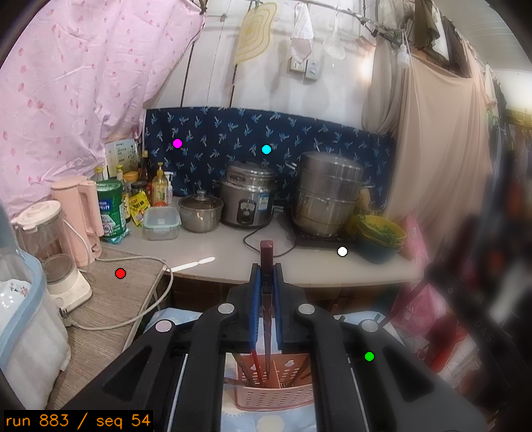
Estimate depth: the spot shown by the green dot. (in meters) 0.050 m
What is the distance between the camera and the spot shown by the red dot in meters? 0.441 m
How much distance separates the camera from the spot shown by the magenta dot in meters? 0.979 m
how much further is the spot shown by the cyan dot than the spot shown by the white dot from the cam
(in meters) 0.183 m
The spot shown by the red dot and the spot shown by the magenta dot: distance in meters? 0.772 m
